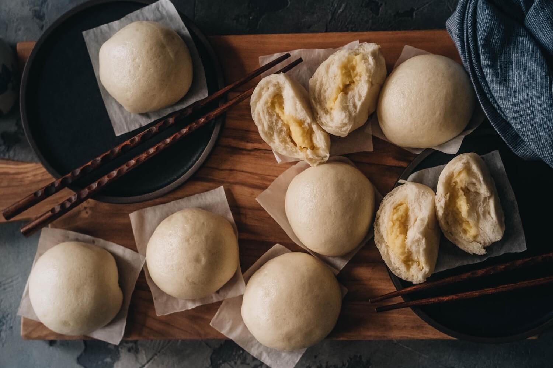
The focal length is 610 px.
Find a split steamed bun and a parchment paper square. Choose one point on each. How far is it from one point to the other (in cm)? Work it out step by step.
Split steamed bun: at (469, 204), depth ≈ 41.1 cm
Parchment paper square: at (123, 268), depth ≈ 44.6 cm
Gap across the image ≈ 24.5 cm
Depth gap = 44.6 − 41.1 = 3.5 cm
Total distance = √(gap across the image² + depth gap²) = √(24.5² + 3.5²) = 24.7 cm
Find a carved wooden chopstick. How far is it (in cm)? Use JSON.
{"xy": [133, 163], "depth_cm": 42.7}
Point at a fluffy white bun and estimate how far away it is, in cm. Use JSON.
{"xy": [409, 231], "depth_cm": 41.1}
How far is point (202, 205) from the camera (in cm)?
44.5
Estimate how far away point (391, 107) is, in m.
0.415
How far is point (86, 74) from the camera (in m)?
0.450
